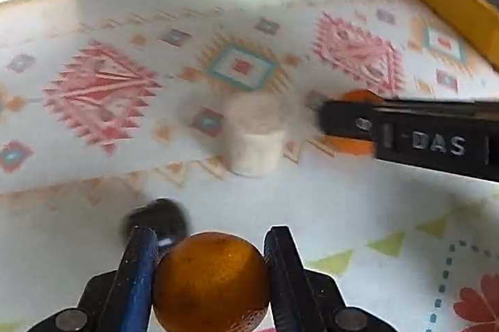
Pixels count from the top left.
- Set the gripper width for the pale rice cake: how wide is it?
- ~32 mm
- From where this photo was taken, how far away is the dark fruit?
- ~177 mm
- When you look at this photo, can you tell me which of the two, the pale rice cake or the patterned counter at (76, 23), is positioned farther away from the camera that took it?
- The patterned counter
